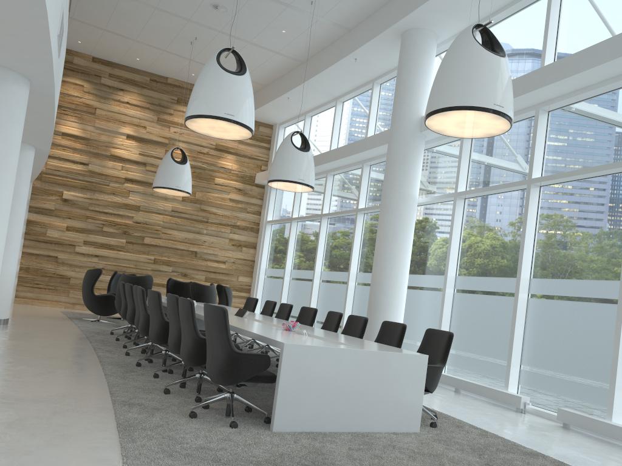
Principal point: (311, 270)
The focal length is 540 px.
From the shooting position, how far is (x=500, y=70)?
17.0 feet

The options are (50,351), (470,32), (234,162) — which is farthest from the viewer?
(234,162)

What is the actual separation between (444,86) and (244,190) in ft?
36.8

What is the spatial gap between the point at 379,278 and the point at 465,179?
2226 millimetres

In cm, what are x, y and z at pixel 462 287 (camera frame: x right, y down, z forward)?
(249, 29, 885)

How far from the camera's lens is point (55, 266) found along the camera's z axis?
45.7ft

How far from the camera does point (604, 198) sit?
6.67 m

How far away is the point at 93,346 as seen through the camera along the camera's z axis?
789 centimetres

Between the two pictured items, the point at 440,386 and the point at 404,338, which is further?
the point at 404,338

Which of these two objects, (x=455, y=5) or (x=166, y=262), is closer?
(x=455, y=5)

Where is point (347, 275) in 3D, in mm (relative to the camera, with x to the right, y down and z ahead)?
(832, 111, 12190)

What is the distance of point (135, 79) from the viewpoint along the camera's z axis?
578 inches

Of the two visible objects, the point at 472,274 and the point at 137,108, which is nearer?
the point at 472,274

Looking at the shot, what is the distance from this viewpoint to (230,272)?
15816 millimetres

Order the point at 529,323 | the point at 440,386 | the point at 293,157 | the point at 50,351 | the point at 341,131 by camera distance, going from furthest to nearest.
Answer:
the point at 341,131, the point at 293,157, the point at 440,386, the point at 529,323, the point at 50,351

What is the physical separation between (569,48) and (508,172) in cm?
185

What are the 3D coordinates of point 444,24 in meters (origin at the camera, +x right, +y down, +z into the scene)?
(2.34, -4.29, 9.39)

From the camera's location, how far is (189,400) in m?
5.13

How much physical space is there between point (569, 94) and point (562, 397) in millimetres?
3985

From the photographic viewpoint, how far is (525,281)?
24.8ft

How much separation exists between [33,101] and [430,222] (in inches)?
259

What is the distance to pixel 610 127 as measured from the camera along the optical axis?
6740 millimetres

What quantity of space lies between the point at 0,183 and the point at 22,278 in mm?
9017
